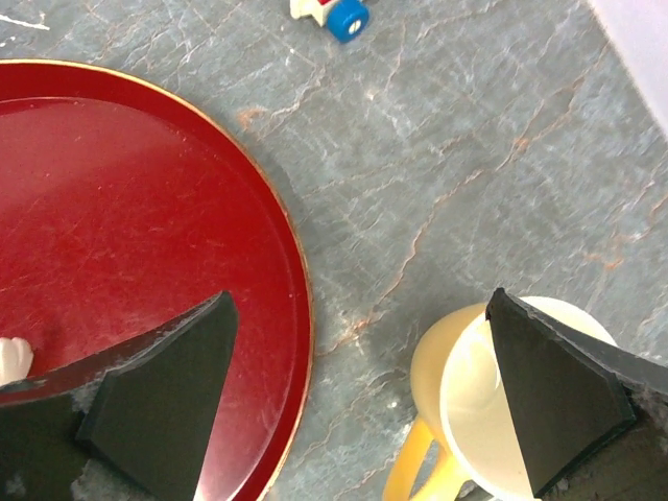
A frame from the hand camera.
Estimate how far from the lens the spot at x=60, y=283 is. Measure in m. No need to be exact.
0.27 m
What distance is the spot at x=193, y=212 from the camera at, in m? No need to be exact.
0.28 m
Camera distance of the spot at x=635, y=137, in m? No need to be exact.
0.30 m
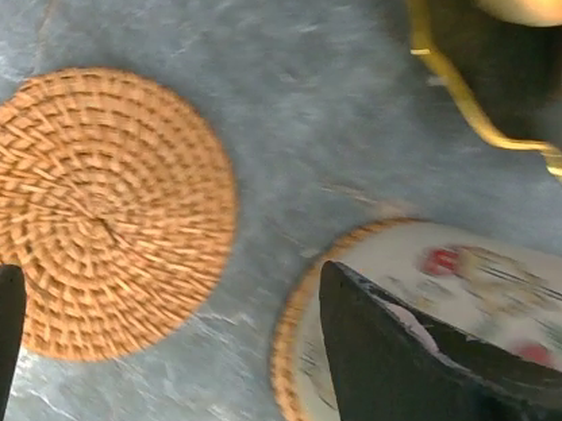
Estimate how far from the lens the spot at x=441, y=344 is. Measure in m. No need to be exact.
0.10 m
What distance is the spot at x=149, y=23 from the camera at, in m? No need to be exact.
0.19 m
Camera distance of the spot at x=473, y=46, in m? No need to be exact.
0.22 m
